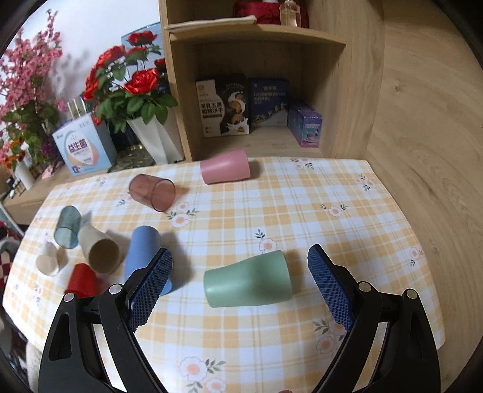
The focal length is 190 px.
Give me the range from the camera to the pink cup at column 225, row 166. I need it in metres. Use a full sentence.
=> The camera is separated from the pink cup at column 225, row 166 by 0.397 m.
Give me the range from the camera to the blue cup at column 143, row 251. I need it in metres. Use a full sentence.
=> The camera is separated from the blue cup at column 143, row 251 by 0.235 m.
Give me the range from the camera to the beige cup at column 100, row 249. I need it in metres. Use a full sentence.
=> The camera is separated from the beige cup at column 100, row 249 by 0.278 m.
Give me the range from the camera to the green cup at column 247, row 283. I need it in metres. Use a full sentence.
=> The camera is separated from the green cup at column 247, row 283 by 0.202 m.
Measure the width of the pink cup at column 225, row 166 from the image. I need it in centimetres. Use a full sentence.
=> For the pink cup at column 225, row 166, the width is 6.4 cm.
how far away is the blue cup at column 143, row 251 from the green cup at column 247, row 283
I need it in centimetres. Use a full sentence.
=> The vector from the green cup at column 247, row 283 to the blue cup at column 143, row 251 has a length of 15.1 cm.
